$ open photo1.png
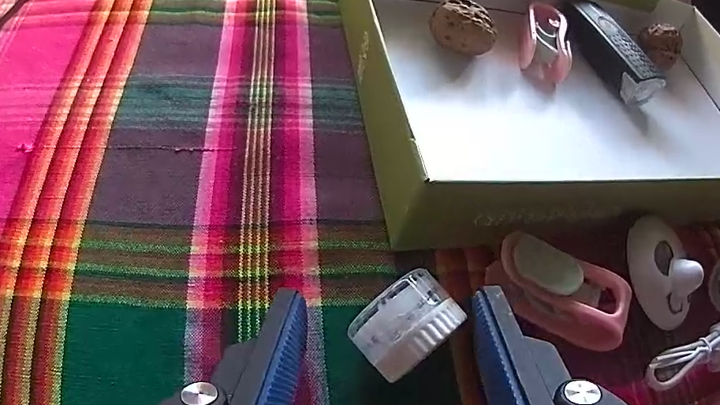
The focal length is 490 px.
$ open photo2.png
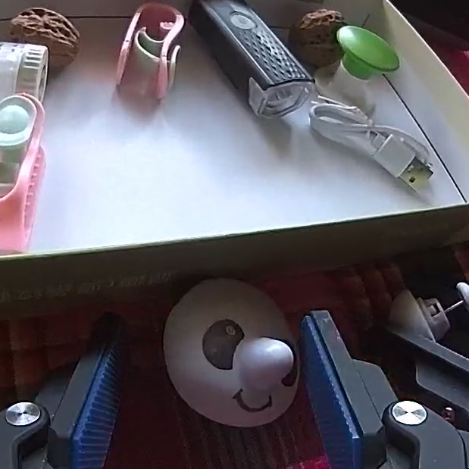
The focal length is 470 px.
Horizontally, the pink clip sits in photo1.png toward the right.
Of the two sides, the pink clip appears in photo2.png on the left.
